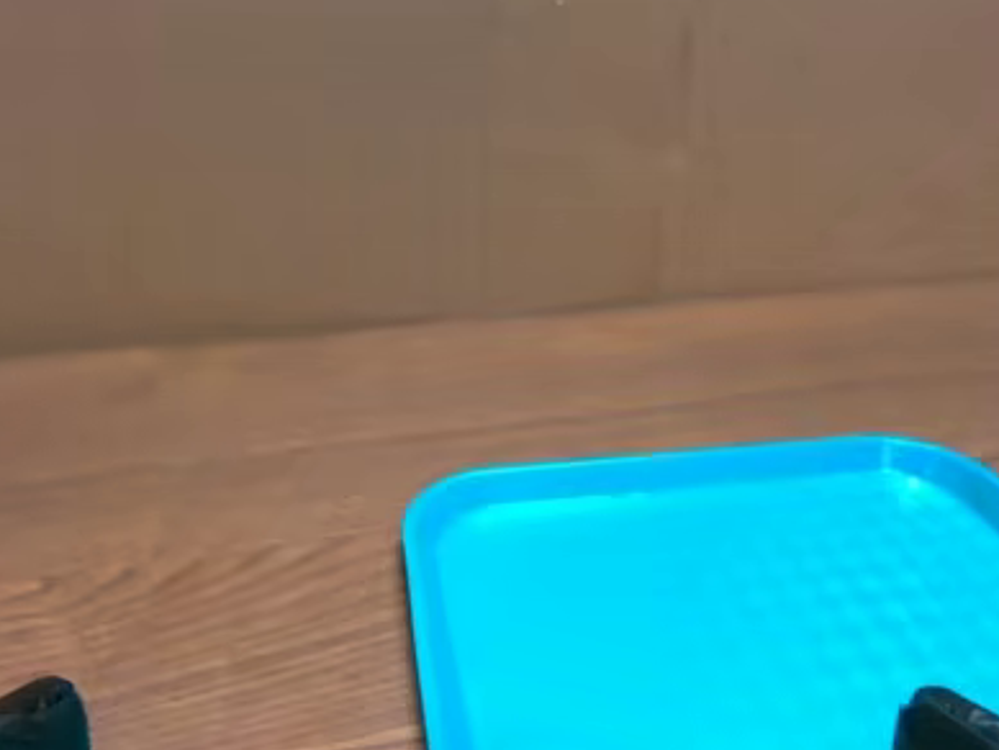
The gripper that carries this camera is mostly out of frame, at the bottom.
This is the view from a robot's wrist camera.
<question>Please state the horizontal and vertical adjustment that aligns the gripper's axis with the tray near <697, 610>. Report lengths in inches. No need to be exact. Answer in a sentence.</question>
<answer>It's 3 inches right and 6 inches down in the gripper's frame.</answer>
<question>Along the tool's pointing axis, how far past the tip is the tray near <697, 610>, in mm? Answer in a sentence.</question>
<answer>Projected onto the approach axis, the distance from the fingertips to the tray near <697, 610> comes to 215 millimeters.</answer>
